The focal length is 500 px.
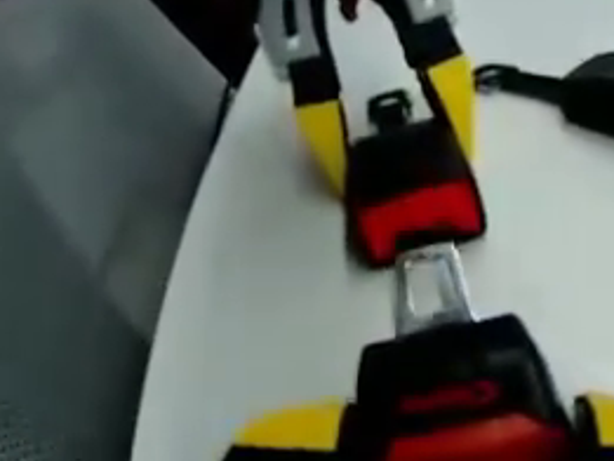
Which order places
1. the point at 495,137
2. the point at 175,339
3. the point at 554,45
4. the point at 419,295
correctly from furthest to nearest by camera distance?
the point at 554,45 → the point at 495,137 → the point at 175,339 → the point at 419,295

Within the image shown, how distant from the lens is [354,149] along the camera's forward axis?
0.724 feet

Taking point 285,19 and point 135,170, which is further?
point 135,170

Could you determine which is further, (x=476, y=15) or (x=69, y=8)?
(x=476, y=15)

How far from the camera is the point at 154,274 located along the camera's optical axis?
289mm

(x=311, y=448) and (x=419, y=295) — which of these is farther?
(x=419, y=295)

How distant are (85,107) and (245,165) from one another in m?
0.119

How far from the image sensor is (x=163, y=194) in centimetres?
33.3

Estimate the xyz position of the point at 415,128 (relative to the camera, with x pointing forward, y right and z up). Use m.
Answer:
(0.220, 0.049, 0.047)

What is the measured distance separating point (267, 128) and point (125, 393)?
21.0cm

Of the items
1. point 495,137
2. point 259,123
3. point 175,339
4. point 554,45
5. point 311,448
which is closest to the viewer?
point 311,448

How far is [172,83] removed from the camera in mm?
402

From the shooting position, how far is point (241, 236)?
253mm

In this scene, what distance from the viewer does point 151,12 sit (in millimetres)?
422

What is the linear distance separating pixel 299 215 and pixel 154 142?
159 millimetres

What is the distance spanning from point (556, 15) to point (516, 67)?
4.38 inches

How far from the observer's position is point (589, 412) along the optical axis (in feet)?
0.299

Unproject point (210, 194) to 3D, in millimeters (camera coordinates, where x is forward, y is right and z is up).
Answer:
(307, -61, 21)

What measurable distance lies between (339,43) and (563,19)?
220 millimetres

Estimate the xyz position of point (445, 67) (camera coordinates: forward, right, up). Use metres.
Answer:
(0.214, 0.062, 0.076)

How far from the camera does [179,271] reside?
252mm

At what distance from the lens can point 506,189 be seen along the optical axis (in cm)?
19.9

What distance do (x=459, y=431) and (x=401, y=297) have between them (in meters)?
0.065
